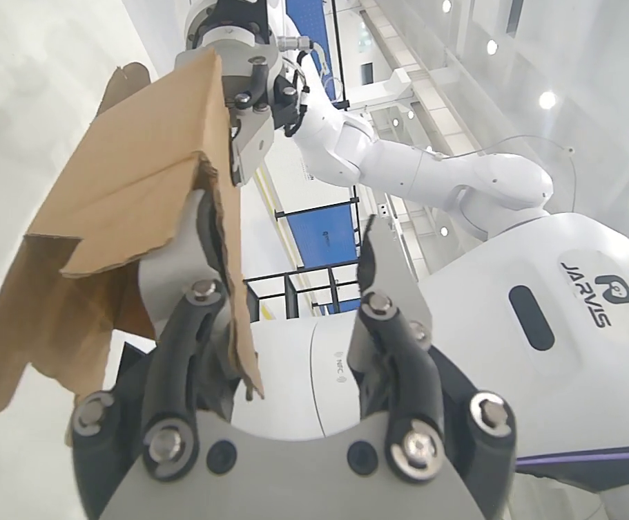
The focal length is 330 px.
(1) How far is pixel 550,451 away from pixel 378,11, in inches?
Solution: About 296.4 inches.
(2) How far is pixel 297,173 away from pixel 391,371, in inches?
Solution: About 158.6 inches.
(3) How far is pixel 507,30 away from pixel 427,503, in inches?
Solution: About 235.4 inches.
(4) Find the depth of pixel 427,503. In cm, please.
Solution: About 5.7 centimeters.
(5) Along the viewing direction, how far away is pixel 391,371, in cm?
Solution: About 7.8 centimeters.
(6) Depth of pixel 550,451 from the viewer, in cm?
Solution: About 33.2 centimeters.
